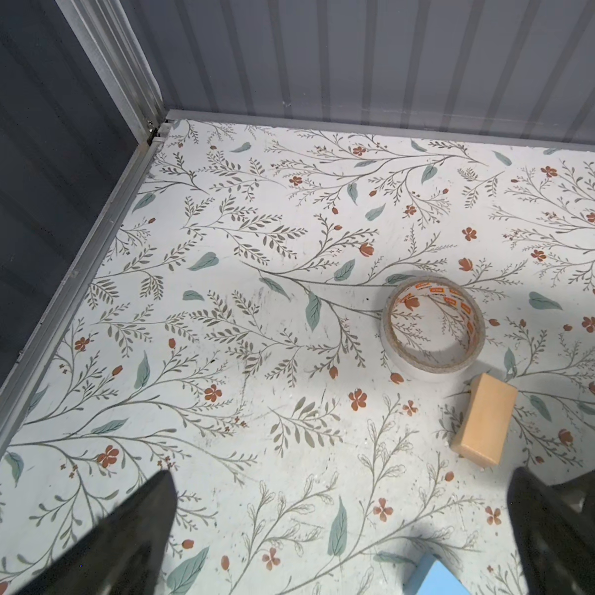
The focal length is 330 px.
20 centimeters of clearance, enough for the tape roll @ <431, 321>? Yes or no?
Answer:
Yes.
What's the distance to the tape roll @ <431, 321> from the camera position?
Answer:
The camera is 32.6 centimeters from the tape roll @ <431, 321>.
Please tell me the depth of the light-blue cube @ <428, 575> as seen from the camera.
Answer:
Around 21.4 centimeters.
